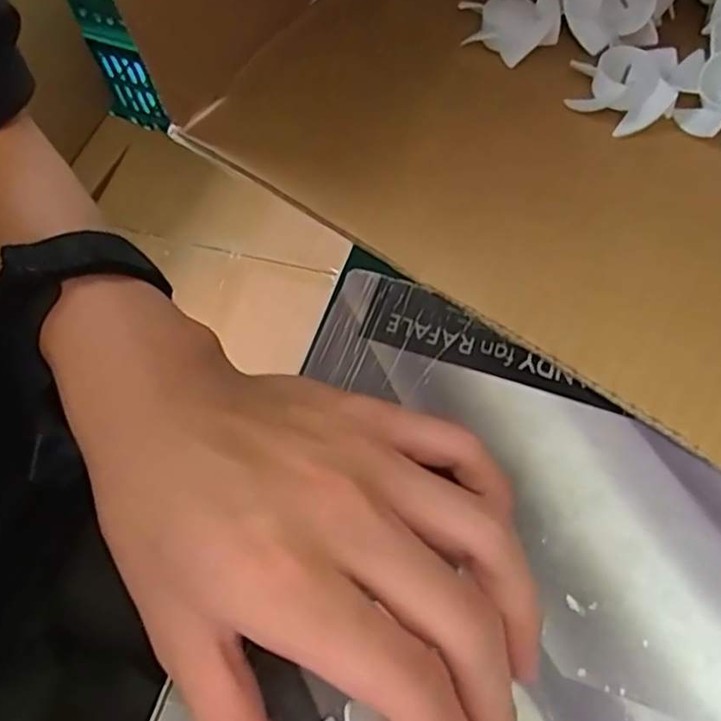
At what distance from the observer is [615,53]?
0.268m

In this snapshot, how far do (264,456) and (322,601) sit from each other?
4.3 cm

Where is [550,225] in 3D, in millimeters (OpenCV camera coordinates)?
(93, -67, 322)

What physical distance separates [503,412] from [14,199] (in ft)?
0.691

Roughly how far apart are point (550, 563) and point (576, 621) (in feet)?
0.057

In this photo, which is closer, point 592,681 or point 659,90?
point 592,681

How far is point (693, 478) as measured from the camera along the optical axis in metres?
0.227

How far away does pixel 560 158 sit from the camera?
0.299 metres

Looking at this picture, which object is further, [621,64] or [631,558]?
[621,64]

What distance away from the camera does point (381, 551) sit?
177 mm

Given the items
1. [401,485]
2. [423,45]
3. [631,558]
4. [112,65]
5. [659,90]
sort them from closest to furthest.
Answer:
1. [401,485]
2. [631,558]
3. [659,90]
4. [423,45]
5. [112,65]

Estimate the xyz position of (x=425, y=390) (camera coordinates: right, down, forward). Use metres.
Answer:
(0.024, 0.010, 0.245)

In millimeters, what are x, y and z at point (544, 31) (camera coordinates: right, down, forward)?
(81, -145, 279)

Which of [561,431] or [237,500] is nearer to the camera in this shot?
[237,500]

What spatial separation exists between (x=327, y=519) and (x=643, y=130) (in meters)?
0.206

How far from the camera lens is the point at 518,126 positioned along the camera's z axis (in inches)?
12.17

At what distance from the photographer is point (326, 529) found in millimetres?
179

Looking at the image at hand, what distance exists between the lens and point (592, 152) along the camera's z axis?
0.284m

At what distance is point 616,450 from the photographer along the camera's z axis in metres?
0.232

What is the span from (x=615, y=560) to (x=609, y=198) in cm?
15.6

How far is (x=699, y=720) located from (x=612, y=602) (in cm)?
3.6

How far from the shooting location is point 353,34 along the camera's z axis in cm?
34.8

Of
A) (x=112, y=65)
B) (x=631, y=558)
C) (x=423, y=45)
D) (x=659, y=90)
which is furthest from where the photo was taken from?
(x=112, y=65)
